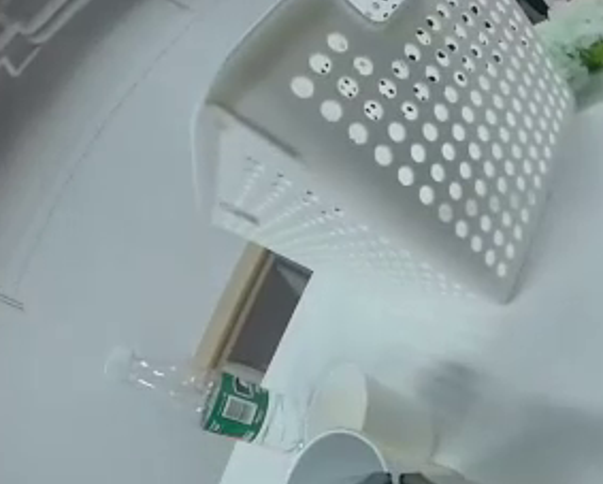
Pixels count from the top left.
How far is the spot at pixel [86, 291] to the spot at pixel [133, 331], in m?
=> Roughly 0.44 meters
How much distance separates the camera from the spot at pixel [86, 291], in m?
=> Roughly 2.18 meters
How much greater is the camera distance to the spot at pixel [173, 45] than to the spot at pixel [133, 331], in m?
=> Roughly 0.35 meters
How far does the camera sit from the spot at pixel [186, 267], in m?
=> Roughly 2.43 meters
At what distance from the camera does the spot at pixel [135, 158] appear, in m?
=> Roughly 2.42 meters
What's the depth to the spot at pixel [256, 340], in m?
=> Roughly 2.48 meters
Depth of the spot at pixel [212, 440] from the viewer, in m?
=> Roughly 2.27 meters
